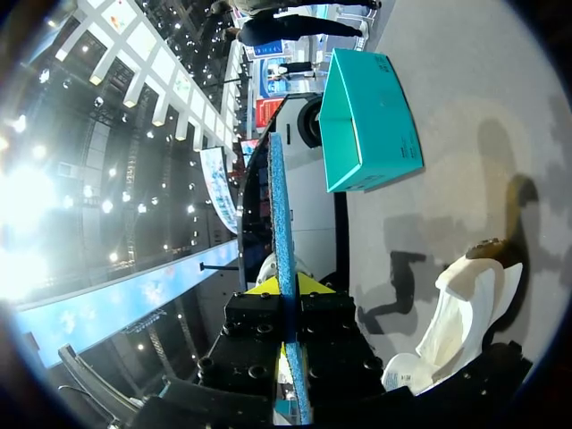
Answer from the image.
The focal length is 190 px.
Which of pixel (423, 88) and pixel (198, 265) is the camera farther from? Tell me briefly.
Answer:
It would be pixel (198, 265).
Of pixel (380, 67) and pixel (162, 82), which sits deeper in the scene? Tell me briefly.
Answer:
Pixel (162, 82) is further away.
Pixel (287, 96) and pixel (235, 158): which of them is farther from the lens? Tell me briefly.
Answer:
Pixel (235, 158) is the more distant one.
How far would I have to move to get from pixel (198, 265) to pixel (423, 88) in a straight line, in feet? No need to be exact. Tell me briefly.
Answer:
The distance is about 25 ft.
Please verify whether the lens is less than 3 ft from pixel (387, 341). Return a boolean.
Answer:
true
